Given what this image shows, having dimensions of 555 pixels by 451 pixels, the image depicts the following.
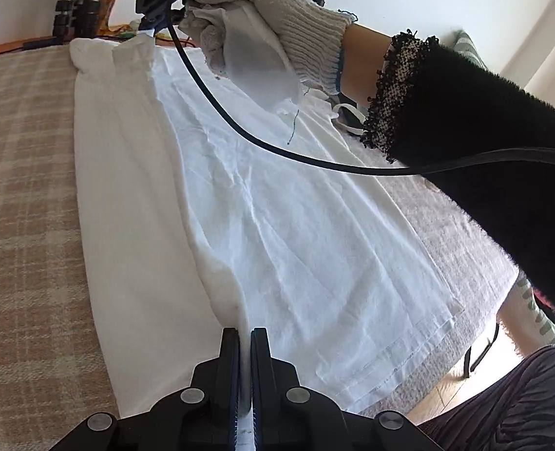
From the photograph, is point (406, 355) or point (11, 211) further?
point (406, 355)

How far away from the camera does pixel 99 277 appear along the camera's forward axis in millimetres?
144

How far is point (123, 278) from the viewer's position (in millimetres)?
149

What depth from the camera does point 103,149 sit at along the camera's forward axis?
0.20m

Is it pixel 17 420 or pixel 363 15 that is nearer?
pixel 17 420

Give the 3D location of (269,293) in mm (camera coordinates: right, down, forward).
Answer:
(-5, 44, 189)

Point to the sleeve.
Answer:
(494, 141)

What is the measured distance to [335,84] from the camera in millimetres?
199

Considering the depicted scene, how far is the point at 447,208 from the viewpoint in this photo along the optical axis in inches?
18.81

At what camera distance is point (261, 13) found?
18.2cm

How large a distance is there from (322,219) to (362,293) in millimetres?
75

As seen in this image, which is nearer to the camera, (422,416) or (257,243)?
(257,243)

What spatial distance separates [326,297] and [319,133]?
236mm

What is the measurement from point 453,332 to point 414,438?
10.73 inches

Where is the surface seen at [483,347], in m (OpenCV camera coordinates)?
(0.894, 0.475, 0.972)

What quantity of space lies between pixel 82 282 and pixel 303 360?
5.43 inches

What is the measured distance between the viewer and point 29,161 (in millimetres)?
169

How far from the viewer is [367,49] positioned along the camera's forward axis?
17.2 cm
